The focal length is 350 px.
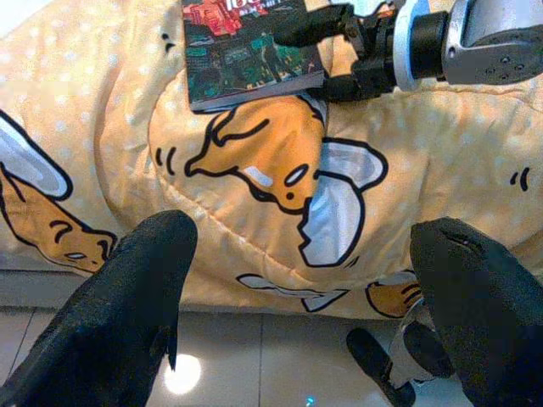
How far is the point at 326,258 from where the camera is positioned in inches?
14.06

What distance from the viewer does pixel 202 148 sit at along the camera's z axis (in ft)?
1.150

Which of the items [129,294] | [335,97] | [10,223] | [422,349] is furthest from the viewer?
[422,349]

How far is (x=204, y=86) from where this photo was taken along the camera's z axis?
357 millimetres

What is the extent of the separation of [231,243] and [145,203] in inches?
4.10

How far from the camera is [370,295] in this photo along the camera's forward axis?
56.3 cm

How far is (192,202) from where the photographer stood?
376mm

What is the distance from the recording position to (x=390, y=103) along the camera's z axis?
0.356m

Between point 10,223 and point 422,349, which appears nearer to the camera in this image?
point 10,223

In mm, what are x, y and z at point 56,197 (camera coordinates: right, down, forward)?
(-238, -10, 373)

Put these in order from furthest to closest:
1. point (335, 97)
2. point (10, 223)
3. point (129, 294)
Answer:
1. point (10, 223)
2. point (335, 97)
3. point (129, 294)

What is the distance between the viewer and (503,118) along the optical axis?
1.159 ft

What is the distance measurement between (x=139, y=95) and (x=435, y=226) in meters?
0.340

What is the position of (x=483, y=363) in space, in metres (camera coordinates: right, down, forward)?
(0.042, 0.032, 0.069)

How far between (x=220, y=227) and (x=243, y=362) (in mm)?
524

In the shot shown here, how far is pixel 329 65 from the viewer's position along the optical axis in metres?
0.364

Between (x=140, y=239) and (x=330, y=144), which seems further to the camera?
(x=330, y=144)

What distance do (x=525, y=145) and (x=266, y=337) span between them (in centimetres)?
65.1

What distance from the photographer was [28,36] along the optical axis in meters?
0.380

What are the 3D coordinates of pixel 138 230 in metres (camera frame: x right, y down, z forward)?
(-0.033, 0.006, 0.082)

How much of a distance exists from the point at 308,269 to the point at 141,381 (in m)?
0.317

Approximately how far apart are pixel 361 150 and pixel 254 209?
12.7cm

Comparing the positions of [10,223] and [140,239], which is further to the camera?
[10,223]
